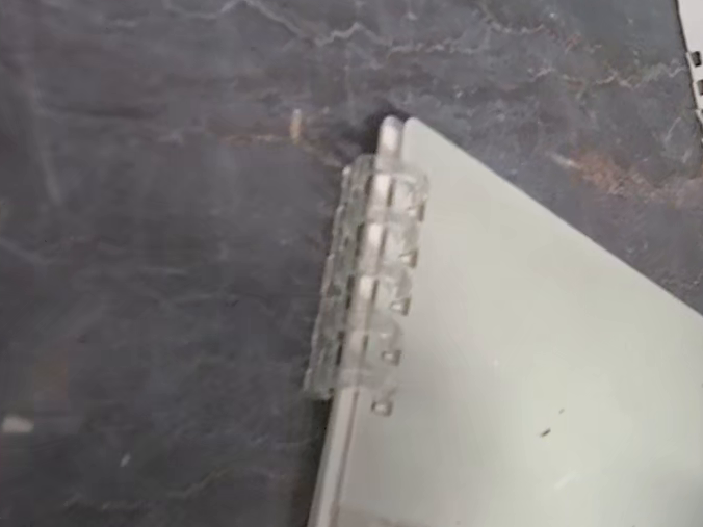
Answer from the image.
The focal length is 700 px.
Work out whether the spot at <484, 298> or the spot at <254, 317> is the more distant one. Use a full sentence.
Of the spot at <484, 298> and the spot at <254, 317>, the one sitting further away is the spot at <484, 298>.
Find which of the spot at <302, 379> and the spot at <542, 480> lies farther from the camera. Use a full sentence.
Between the spot at <302, 379> and the spot at <542, 480>, the one lying at greater depth is the spot at <542, 480>.
What's the camera's distance to the spot at <492, 375>? Use a full sentence.
The distance from the camera to the spot at <492, 375> is 6.3 in.
